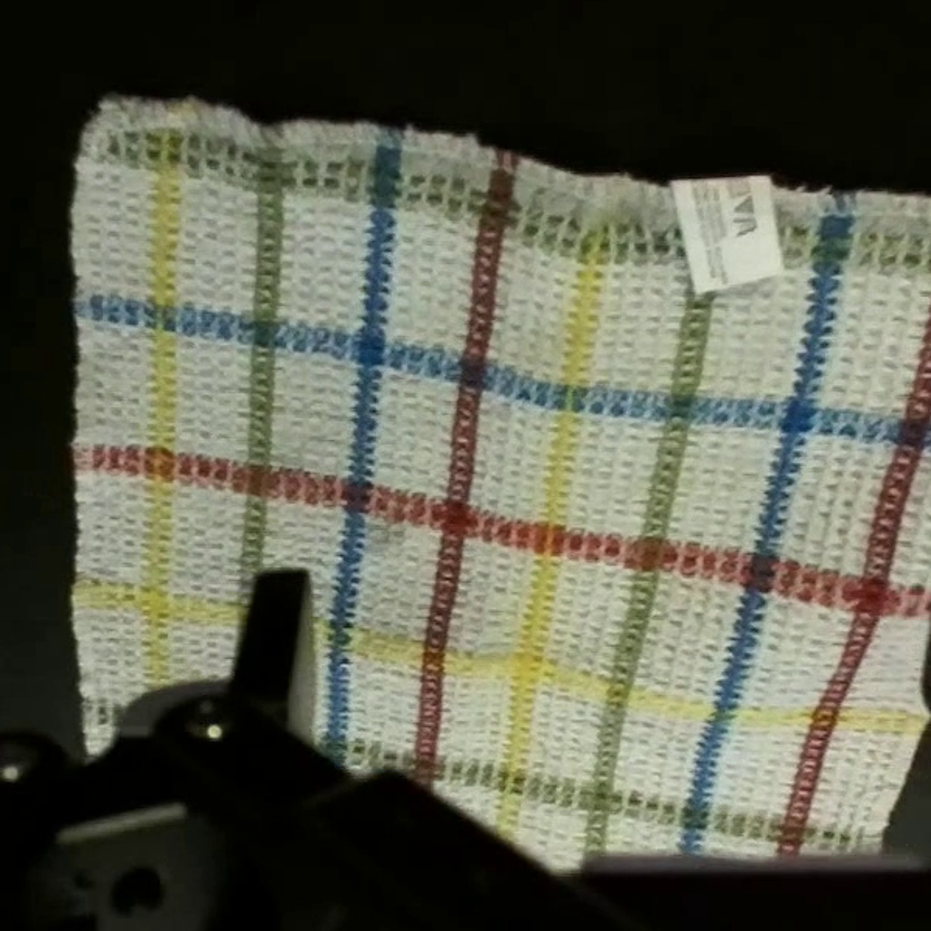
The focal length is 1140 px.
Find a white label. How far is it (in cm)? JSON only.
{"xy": [723, 202], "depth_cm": 27.5}
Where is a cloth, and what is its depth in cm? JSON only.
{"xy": [627, 490], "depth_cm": 31.1}
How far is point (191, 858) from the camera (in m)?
0.12
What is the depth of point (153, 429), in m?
0.33
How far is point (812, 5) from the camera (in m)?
0.27
